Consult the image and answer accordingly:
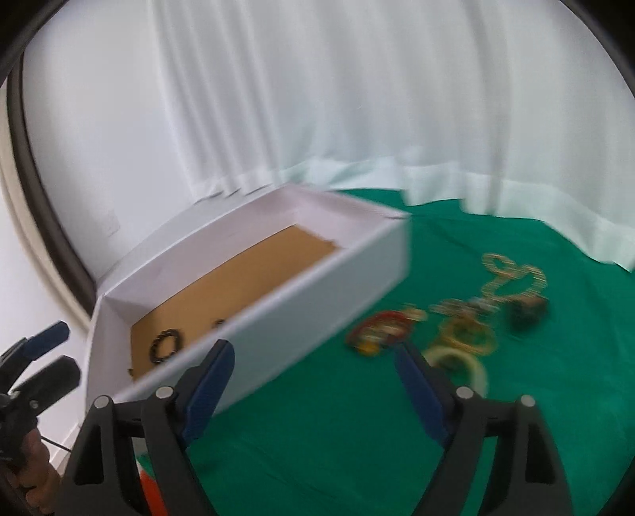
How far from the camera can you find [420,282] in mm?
343

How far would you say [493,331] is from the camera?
241mm

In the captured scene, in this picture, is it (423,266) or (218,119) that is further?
(218,119)

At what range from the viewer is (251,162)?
0.87 metres

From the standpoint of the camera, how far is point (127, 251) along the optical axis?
2.971 feet

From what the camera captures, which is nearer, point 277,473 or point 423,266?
point 277,473

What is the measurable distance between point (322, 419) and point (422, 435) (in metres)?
0.10

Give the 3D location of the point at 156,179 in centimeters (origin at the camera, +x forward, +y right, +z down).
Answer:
(93.6, -75.2, -45.1)

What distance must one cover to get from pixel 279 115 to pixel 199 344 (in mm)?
672

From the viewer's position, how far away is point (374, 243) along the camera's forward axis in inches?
11.39

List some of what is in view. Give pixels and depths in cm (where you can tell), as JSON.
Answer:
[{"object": "green cloth", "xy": [317, 437], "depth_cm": 20.5}, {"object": "jewelry", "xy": [456, 325], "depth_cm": 26.4}, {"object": "bare white wall", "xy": [99, 158]}, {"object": "white box", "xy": [317, 302], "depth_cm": 27.0}]

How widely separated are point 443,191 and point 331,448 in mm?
583

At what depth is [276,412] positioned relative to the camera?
23.6cm

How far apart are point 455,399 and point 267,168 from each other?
2.872ft

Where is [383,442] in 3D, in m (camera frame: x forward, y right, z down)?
(0.186, 0.068, 0.162)

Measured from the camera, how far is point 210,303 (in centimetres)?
40.3

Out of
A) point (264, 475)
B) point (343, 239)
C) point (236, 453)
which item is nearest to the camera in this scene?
point (264, 475)

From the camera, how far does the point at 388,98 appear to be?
1.444 feet
